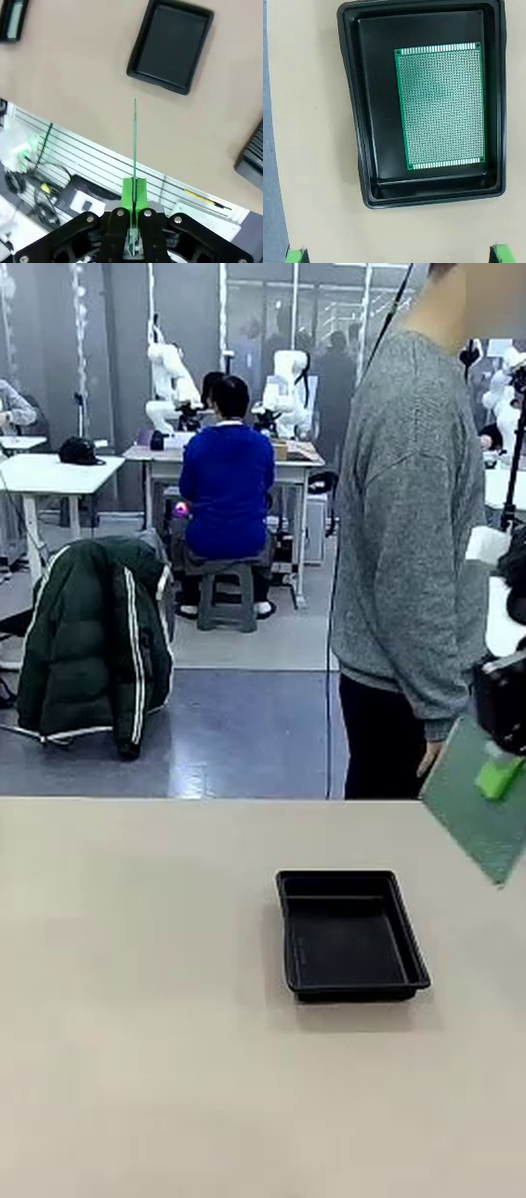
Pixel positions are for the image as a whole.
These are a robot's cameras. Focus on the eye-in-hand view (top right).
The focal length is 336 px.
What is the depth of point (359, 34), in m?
0.282
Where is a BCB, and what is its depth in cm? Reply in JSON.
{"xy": [441, 106], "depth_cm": 31.3}
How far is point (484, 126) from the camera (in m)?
0.316
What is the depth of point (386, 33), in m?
0.286
